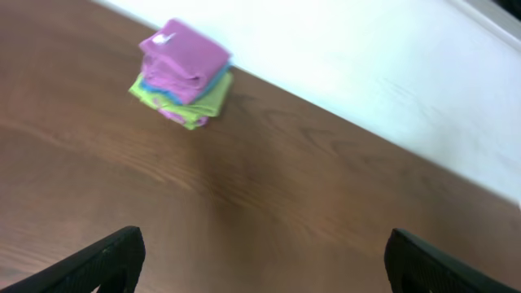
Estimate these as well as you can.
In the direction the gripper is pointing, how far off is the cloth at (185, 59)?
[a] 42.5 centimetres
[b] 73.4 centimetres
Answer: a
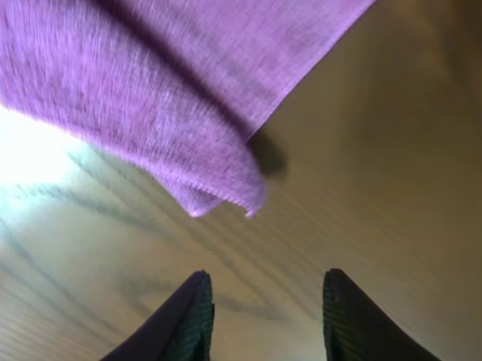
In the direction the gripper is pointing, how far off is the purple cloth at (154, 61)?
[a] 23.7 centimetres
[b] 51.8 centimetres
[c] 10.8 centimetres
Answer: c
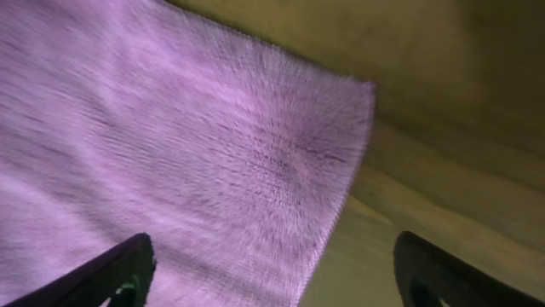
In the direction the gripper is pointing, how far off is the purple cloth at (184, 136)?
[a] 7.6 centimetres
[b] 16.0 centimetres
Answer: a
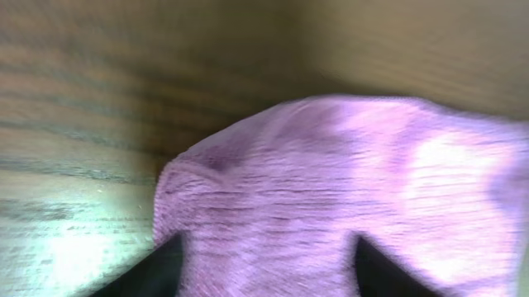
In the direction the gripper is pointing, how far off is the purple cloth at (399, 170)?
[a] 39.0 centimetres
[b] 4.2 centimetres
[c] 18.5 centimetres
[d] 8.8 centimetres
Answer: d
